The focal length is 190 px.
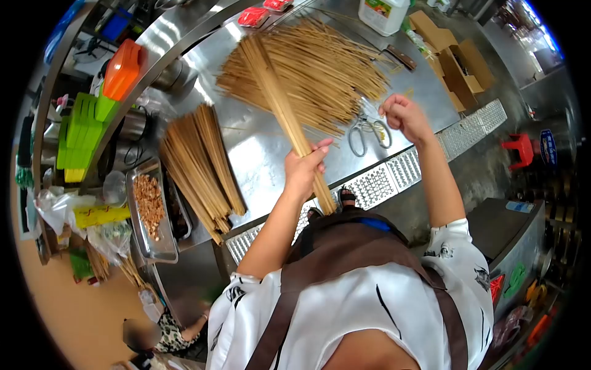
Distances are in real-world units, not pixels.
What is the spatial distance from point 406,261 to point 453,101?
50.52 inches

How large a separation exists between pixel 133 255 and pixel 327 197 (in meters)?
1.062

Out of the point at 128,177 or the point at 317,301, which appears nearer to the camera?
the point at 317,301

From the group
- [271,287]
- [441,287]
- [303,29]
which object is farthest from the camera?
[303,29]

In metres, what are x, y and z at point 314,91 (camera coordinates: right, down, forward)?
(0.040, -0.260, 0.479)

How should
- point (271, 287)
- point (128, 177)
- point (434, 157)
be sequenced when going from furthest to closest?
point (128, 177)
point (434, 157)
point (271, 287)

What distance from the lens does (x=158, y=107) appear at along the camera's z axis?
0.643 meters

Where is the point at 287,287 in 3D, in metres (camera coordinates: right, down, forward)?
(-0.015, 0.129, 0.219)

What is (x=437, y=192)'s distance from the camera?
0.311 meters

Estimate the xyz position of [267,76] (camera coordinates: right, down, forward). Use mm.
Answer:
(-58, -197, 299)

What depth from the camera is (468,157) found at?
48.97 inches

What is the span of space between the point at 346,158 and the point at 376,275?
366 mm

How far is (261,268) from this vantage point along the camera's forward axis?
0.337 meters

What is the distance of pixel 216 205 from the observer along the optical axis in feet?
1.741

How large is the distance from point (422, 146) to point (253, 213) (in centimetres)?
49.5

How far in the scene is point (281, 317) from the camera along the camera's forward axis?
0.610 ft

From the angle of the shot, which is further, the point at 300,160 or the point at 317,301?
the point at 300,160

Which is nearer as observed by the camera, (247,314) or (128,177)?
(247,314)

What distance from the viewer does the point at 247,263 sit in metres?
0.338

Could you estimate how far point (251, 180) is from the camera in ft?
1.860

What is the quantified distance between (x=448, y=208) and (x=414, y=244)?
1.187 metres

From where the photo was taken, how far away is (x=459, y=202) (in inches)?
11.29

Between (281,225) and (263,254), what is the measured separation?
65 mm
